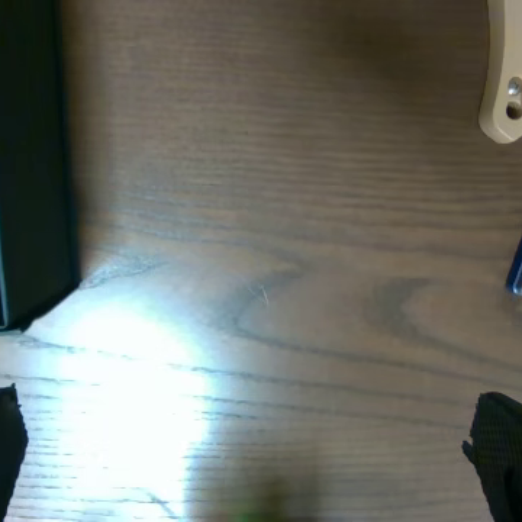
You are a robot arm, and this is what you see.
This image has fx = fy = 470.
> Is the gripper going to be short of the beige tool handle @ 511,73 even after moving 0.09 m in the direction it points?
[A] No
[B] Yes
B
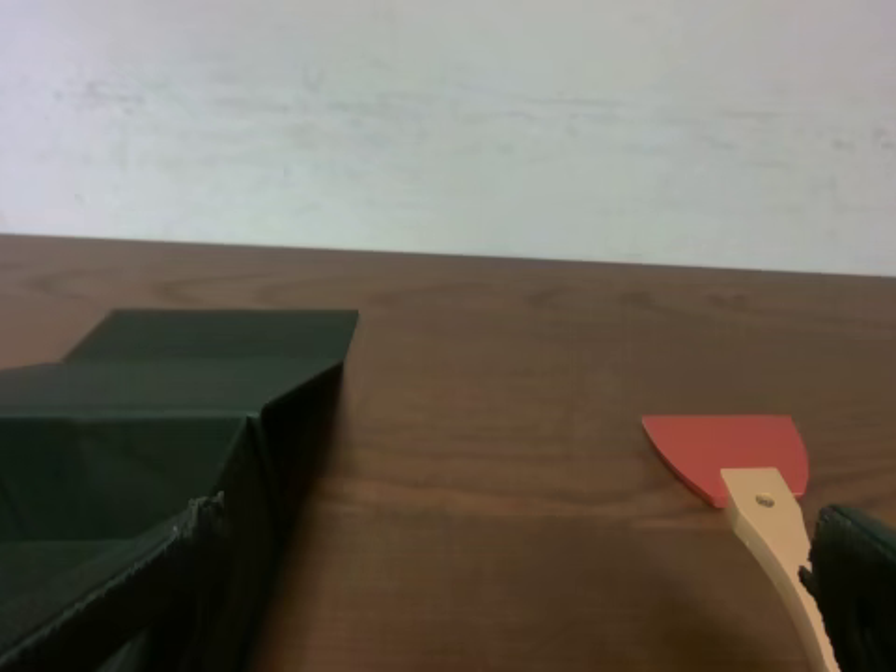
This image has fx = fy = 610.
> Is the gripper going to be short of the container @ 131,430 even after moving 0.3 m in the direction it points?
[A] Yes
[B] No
B
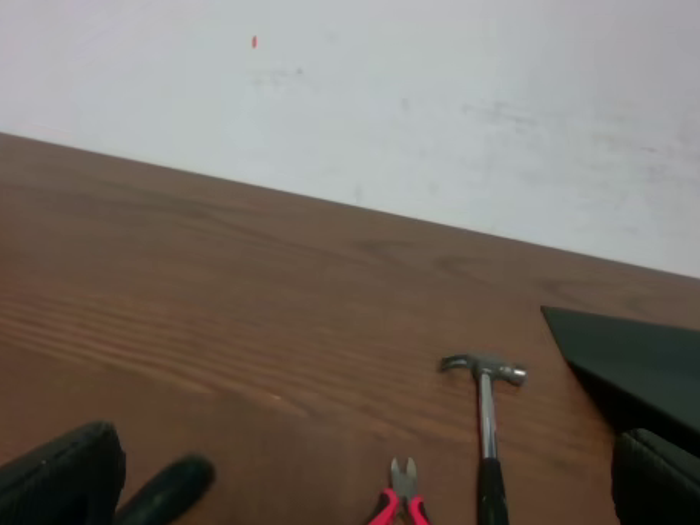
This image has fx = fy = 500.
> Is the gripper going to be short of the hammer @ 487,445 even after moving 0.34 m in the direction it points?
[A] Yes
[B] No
B
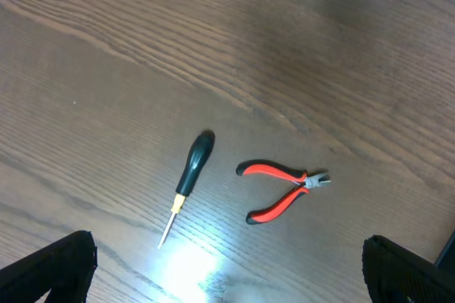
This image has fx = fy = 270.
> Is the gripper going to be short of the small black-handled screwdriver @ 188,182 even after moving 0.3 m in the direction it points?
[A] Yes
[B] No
B
